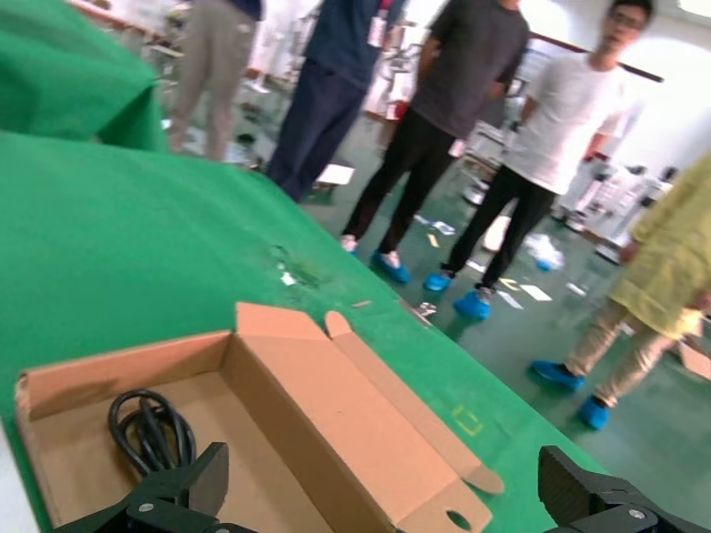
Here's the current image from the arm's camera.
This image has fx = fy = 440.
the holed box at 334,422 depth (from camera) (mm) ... 409
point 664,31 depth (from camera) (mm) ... 5355
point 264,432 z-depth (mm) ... 416
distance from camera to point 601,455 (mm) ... 1946
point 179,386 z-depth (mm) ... 419
